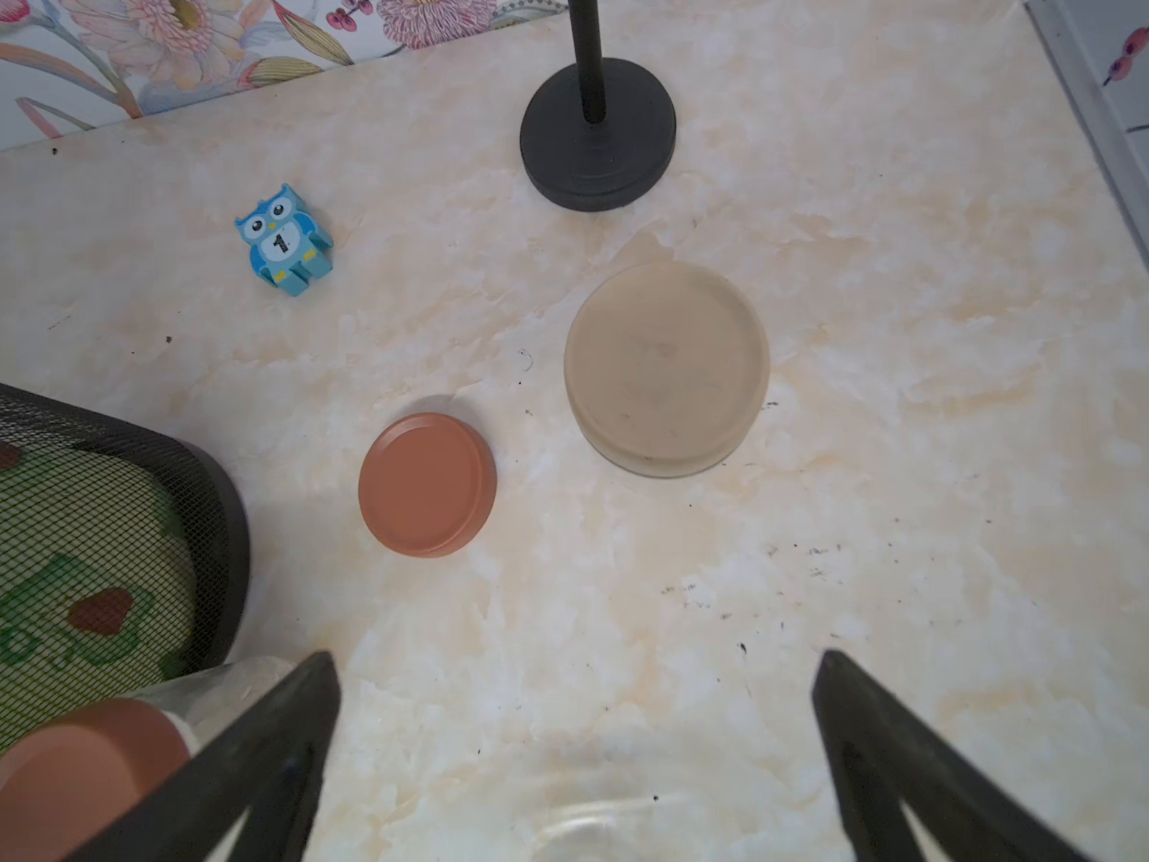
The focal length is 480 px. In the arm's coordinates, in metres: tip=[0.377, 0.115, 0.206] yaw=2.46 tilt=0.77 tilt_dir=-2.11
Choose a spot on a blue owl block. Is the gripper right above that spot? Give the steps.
Blue owl block: at (284, 240)
Spot straight below the gripper: (622, 612)
Error right in the picture: about -0.236 m
Error up in the picture: about 0.229 m
Picture right, in the arm's axes = (cos(yaw), sin(yaw)) = (cos(2.46), sin(2.46)) = (-0.777, 0.630)
Picture up, in the arm's axes = (-sin(yaw), cos(yaw)) = (-0.630, -0.777)
Move = error right * picture right + error up * picture up = -0.236 * (-0.777, 0.630) + 0.229 * (-0.630, -0.777) = (0.039, -0.327) m
Target = tip + move = (0.377, 0.115) + (0.039, -0.327) = (0.416, -0.212) m
Length of the move = sqrt(0.039^2 + (-0.327)^2) = 0.329 m
Lined up (within 0.02 m)? 0.329 >= 0.02, so no
